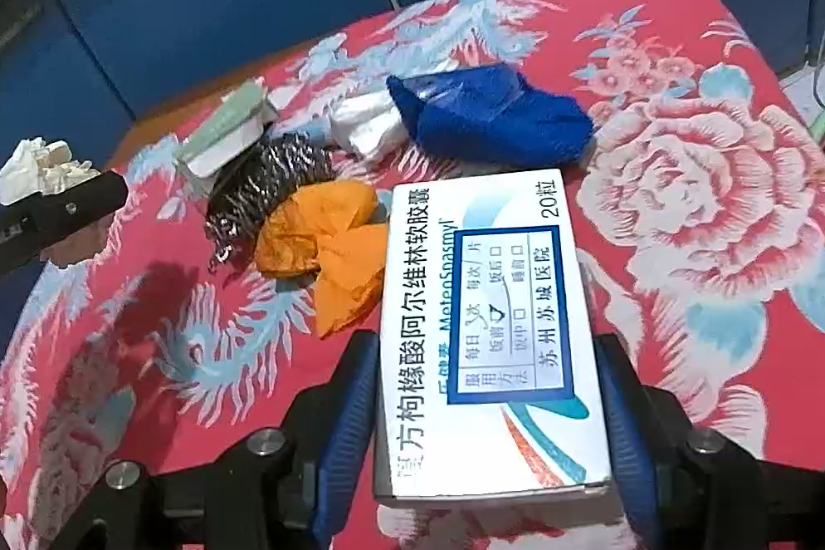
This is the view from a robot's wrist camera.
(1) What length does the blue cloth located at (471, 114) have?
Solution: ~94 millimetres
